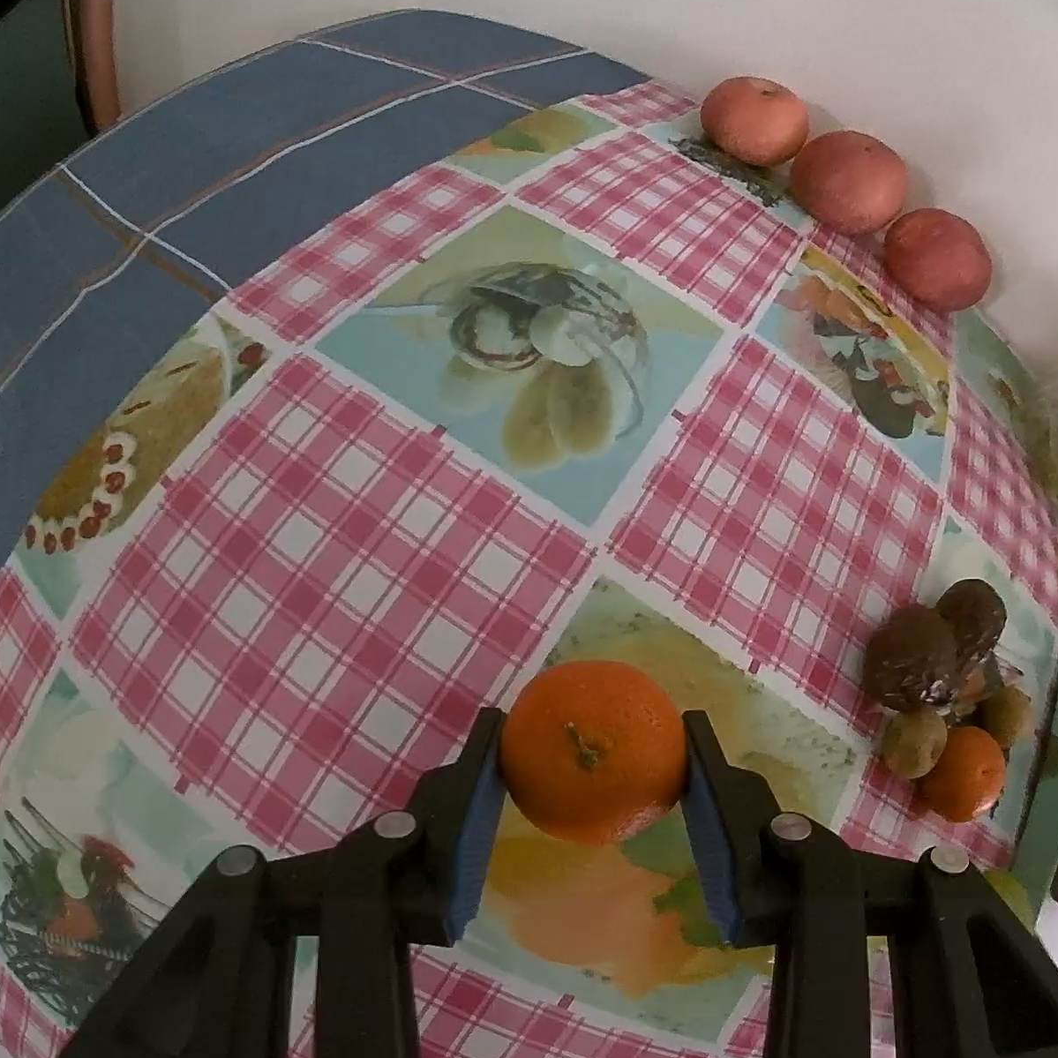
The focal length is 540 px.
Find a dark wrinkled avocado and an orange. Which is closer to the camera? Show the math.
Dark wrinkled avocado: at (911, 658), depth: about 15.2 cm
Orange: at (593, 761), depth: about 9.2 cm
Compare the depths: 9.2 < 15.2
Closer to the camera: orange
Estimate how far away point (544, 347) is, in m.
0.18
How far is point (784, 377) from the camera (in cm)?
20.4
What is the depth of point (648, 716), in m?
0.10
